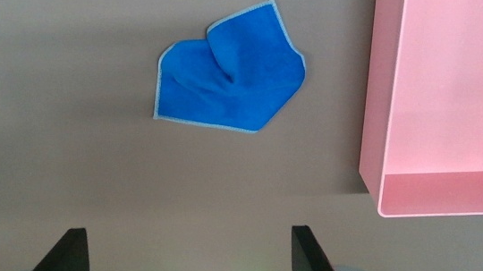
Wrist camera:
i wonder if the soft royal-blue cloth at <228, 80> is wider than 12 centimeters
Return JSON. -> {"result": true}
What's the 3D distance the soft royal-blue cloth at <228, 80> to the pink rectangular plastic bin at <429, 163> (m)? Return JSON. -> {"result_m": 0.371}
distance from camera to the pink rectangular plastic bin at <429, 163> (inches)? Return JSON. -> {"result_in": 22.5}
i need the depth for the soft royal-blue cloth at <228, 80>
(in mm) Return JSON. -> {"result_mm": 500}
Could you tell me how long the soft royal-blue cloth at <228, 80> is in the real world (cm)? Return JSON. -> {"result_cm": 24.3}
